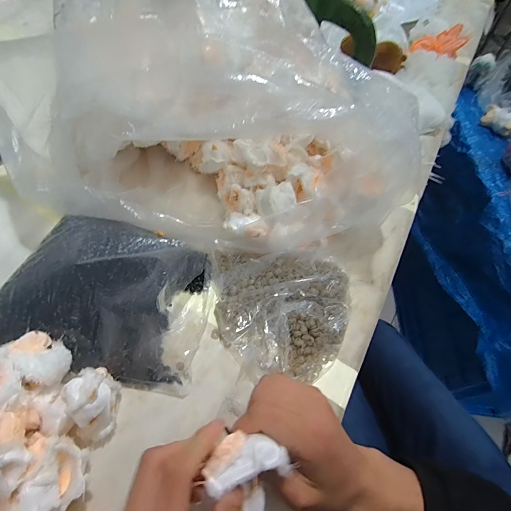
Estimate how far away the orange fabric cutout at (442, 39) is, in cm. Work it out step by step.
Endpoints: (408, 50), (462, 29)
Actual span ~ 13.7 cm
Span in pixels = sqrt((462 - 408)**2 + (50 - 29)**2) = 58 px
Focal length ~ 310 px
Distance from the camera = focal length * actual span / span in pixels = 310 * 13.7 / 58 = 73.2 cm
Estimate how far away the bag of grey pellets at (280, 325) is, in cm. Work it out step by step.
Endpoints: (214, 315), (348, 315)
Actual span ~ 15.7 cm
Span in pixels = 348 - 214 = 134 px
Distance from the camera = focal length * actual span / span in pixels = 310 * 15.7 / 134 = 36.3 cm
